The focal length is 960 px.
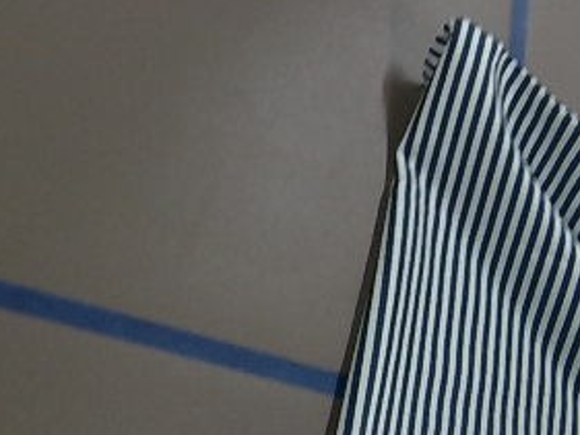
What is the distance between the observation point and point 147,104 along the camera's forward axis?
0.379 meters

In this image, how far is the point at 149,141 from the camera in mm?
375

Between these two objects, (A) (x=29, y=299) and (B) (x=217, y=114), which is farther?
(B) (x=217, y=114)

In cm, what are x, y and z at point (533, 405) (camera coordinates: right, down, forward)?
(10.2, 7.9, 41.4)

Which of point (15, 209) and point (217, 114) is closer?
point (15, 209)

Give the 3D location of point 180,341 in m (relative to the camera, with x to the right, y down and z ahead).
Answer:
(-0.041, 0.046, 0.361)

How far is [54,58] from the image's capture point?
36.7 cm

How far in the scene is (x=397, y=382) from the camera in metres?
0.391

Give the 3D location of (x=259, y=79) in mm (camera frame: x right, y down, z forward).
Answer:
(-13, -58, 402)

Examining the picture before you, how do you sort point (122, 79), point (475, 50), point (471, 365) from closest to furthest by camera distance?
point (122, 79) < point (471, 365) < point (475, 50)

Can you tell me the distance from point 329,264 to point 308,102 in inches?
2.79

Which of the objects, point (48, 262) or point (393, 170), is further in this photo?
point (393, 170)

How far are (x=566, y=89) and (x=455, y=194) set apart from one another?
0.323ft

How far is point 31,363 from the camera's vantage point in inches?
13.23

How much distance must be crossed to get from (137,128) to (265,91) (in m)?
0.060

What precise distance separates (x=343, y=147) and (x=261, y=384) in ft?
0.354

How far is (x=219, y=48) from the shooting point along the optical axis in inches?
15.69

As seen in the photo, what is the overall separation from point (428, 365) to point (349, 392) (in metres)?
0.037

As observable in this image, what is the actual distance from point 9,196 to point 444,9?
0.743 feet

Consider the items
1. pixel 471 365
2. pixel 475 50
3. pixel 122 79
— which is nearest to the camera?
pixel 122 79

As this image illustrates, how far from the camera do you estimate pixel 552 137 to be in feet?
1.454

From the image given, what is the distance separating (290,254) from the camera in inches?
15.27

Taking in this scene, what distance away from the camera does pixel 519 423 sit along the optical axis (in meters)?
0.409
